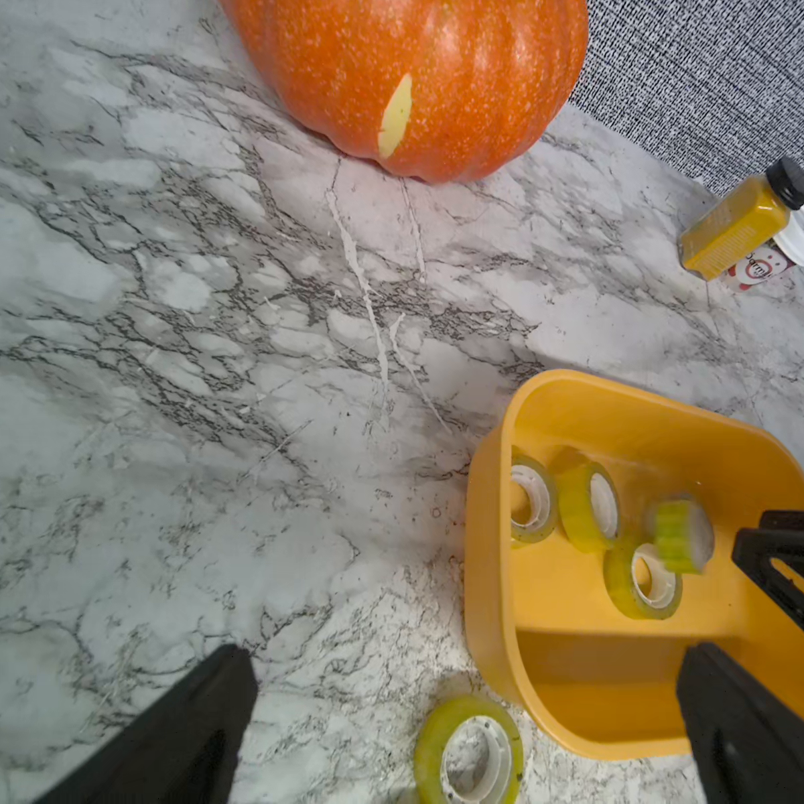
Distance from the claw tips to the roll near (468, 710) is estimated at 13.1 cm.
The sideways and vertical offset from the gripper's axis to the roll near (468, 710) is 0.5 cm to the right and 11.6 cm down.
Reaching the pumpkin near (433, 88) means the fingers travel 1.2 cm to the left, 12.1 cm up and 21.2 cm forward.
